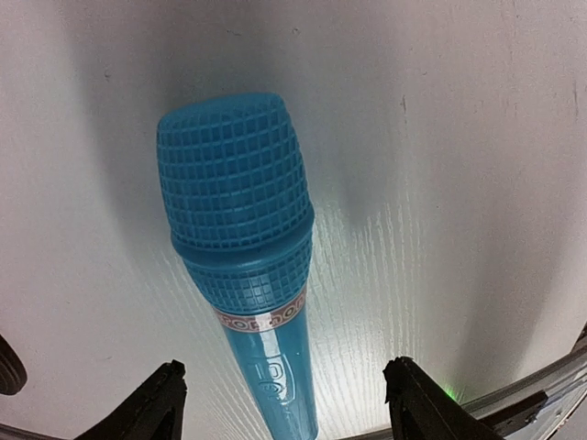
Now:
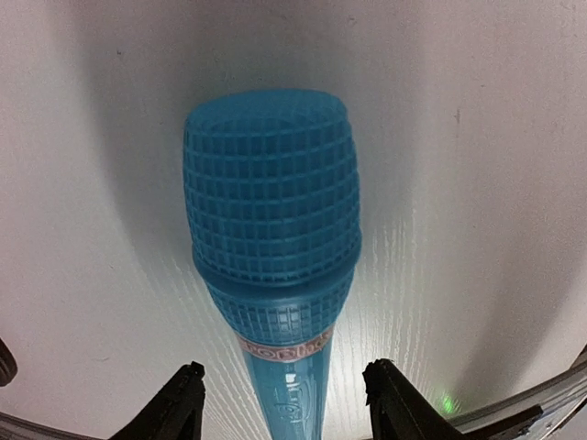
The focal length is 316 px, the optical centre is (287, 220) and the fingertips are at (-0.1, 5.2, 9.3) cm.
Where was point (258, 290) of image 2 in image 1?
[219, 256]
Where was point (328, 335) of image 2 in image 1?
[295, 307]
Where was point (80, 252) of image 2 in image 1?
[80, 252]
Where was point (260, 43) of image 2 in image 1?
[221, 58]
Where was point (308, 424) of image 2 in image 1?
[297, 406]
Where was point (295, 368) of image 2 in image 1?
[270, 340]
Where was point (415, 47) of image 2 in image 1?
[356, 47]
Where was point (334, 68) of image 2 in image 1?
[285, 73]
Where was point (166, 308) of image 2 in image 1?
[160, 301]
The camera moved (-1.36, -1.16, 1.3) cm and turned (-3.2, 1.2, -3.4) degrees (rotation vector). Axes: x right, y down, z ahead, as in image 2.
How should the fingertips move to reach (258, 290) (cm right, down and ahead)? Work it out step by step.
Same point in image 1: (219, 256)
Lens distortion: small
With the camera's turn undone = (219, 256) rotated by (3.2, -1.2, 3.4) degrees = (211, 234)
Disparity in y = 234 - 290 = -56 px
Pixels from centre = 234 - 220 = 14 px
Depth = (focal length * move down - pixels from centre * move ahead) / disparity = (316 * (-1.16) - 14 * 1.3) / (-56) = (-366.56 - 18.2) / (-56) = -384.76 / (-56) = 6.9 cm
Right of the camera = (x - centre x) * depth / focal length = (258 - 287) * 6.9 / 316 = -0.6 cm
Down from the camera = (y - centre y) * depth / focal length = (290 - 220) * 6.9 / 316 = 1.5 cm
From the fingertips = (right, down, depth) - fingertips = (-0.6, 1.5, 6.9) - (-0.1, 5.2, 9.3) = (-0.5, -3.7, -2.4) cm
Between the fingers? no
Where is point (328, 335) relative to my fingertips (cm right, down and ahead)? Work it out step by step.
Same point in image 1: (295, 307)
Lens distortion: small
With the camera's turn undone = (295, 307) rotated by (3.2, -1.2, 3.4) degrees = (284, 288)
Disparity in y = 288 - 335 = -47 px
Pixels from centre = 288 - 220 = 68 px
Depth = (focal length * move down - pixels from centre * move ahead) / disparity = (316 * (-1.16) - 68 * 1.3) / (-47) = (-366.56 - 88.4) / (-47) = -454.96 / (-47) = 9.7 cm
Right of the camera ≈ 1.3 cm
Down from the camera ≈ 3.7 cm
From the fingertips = (right, down, depth) - fingertips = (1.3, 3.7, 9.7) - (-0.1, 5.2, 9.3) = (1.4, -1.5, 0.4) cm
Between the fingers? maybe
